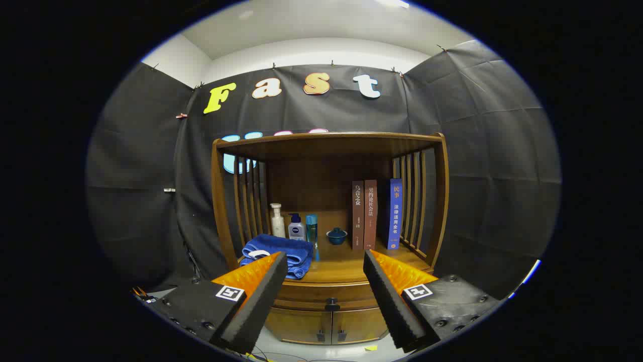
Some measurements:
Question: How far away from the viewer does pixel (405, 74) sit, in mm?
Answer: 961

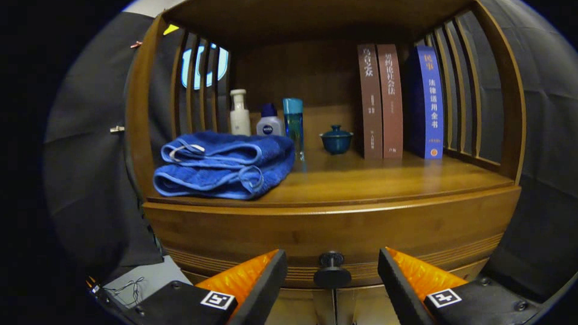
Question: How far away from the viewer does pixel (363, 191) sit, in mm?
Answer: 202

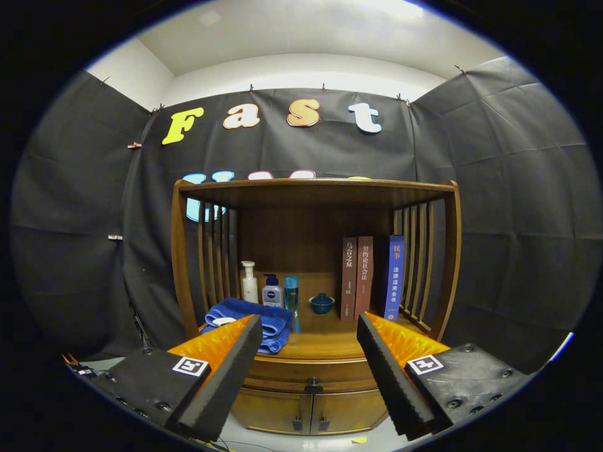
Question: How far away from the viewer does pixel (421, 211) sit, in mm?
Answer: 462

